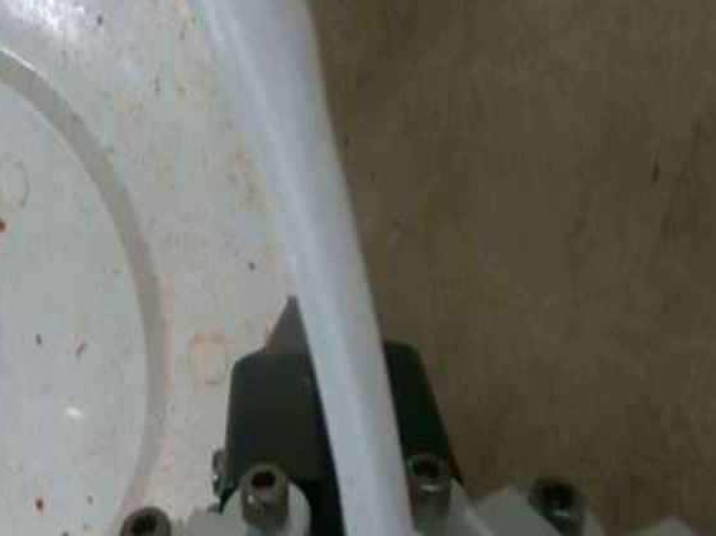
What depth would a depth sensor at the camera report for the surface at (148, 405)? No need to be exact.
The distance from the camera to the surface at (148, 405) is 15 centimeters.
how far is it the surface at (487, 139) to the surface at (404, 311)
No need to be exact.
The distance from the surface at (487, 139) to the surface at (404, 311) is 19 centimeters.
How far is the surface at (404, 311) from me, looking through this camera? No need to be exact.
From the lens, the surface at (404, 311) is about 83 centimeters away.
Range to the surface at (234, 277)? No need to be exact.
Along the camera's viewing axis, the surface at (234, 277) is 15 centimeters out.
Give me the direct distance from the surface at (234, 277) to the surface at (148, 405). No need to be exact.
The 3D distance between the surface at (234, 277) and the surface at (148, 405) comes to 3 centimeters.
